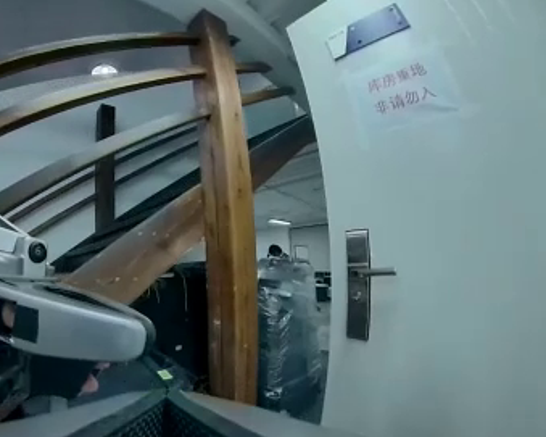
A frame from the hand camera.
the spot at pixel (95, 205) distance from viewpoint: 177.6 cm
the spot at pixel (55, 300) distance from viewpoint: 8.4 cm
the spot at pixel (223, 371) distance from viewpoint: 87.3 cm
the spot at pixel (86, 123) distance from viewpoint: 172.6 cm
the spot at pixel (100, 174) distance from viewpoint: 181.0 cm
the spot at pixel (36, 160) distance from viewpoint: 141.5 cm
